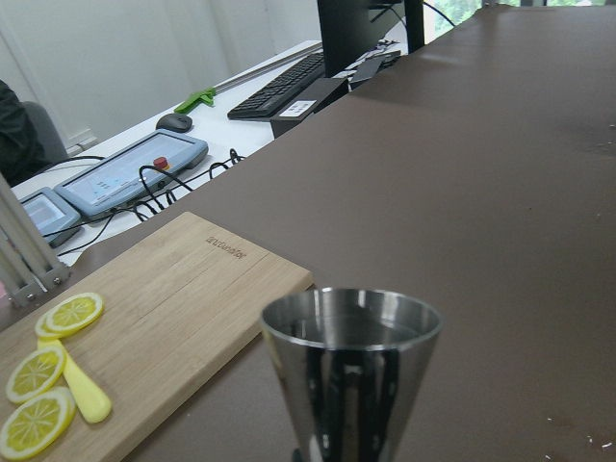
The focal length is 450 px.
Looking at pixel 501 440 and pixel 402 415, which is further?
pixel 501 440

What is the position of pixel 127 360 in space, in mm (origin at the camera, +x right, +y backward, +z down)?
(-169, -417, 118)

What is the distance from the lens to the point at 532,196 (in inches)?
20.30

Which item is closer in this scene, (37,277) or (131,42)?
(37,277)

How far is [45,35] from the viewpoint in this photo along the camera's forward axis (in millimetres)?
2189

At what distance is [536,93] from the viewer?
71.8 cm

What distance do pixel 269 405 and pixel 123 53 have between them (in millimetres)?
2576

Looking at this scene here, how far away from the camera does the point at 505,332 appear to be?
380 mm

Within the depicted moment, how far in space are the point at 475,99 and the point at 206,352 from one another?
0.604 meters

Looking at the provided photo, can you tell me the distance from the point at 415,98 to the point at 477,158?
0.244m

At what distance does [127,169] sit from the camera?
988mm

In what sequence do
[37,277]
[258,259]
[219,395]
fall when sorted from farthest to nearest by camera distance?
[37,277] > [258,259] > [219,395]

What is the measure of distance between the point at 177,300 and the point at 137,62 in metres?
2.445

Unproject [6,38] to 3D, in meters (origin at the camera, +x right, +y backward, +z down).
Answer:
(-1.419, -2.084, -0.919)

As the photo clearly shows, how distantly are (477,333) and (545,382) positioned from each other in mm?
64

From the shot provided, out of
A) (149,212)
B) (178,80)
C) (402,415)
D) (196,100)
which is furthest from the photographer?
(178,80)

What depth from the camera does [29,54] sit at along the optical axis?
216.4 cm

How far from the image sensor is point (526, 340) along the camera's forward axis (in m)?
0.370

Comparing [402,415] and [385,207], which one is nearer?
[402,415]

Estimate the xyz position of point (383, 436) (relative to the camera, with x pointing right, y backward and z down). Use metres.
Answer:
(0.019, -0.111, 0.050)

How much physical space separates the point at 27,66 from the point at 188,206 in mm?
2078

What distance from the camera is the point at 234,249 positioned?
1.709ft

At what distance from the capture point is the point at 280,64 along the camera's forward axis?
1.495 m
